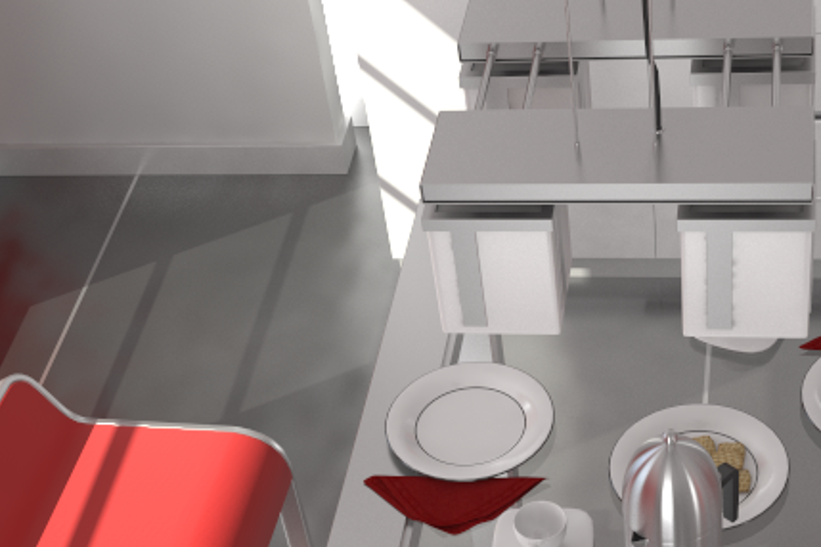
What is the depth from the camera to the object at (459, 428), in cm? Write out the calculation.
Edge pixels: (385, 422), (553, 421)
Actual size across the view ≈ 21.4 cm
Size in the image = √((553 − 385)² + (422 − 421)²) = 168 px
Focal length ≈ 1700 px
Distance from the camera = focal length × actual size ÷ size in the image = 1700 × 21.4 ÷ 168 = 216.5 cm
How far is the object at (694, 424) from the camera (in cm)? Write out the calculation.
Edge pixels: (609, 466), (789, 466)
Actual size across the view ≈ 21.7 cm
Size in the image = 789 − 609 = 180 px
Distance from the camera = focal length × actual size ÷ size in the image = 1700 × 21.7 ÷ 180 = 204.9 cm
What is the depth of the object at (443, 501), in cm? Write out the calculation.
Edge pixels: (365, 479), (542, 481)
Actual size across the view ≈ 21.6 cm
Size in the image = √((542 − 365)² + (481 − 479)²) = 177 px
Distance from the camera = focal length × actual size ÷ size in the image = 1700 × 21.6 ÷ 177 = 207.5 cm
